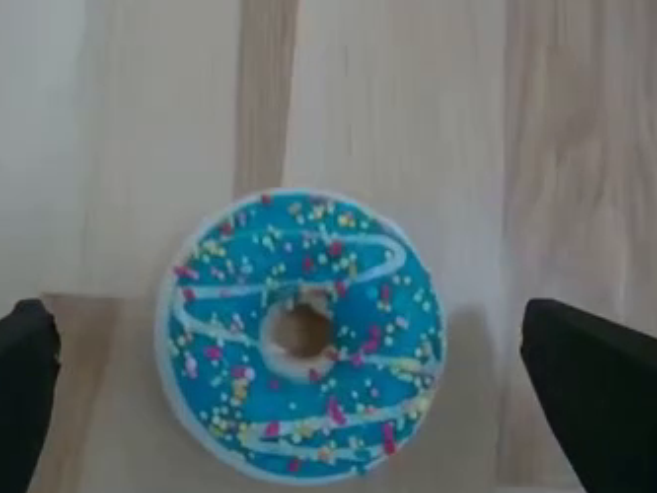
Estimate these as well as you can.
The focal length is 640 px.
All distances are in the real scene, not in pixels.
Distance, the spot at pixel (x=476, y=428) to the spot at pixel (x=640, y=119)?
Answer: around 7.2 cm
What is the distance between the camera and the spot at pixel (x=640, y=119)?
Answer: around 14.0 cm
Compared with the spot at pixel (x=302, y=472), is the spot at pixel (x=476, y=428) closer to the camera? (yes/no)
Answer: no
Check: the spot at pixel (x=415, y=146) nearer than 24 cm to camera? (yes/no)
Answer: yes
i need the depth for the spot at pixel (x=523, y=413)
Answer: around 12.7 cm
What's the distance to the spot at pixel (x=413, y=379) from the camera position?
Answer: around 10.6 cm
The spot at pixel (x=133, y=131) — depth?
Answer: around 12.2 cm
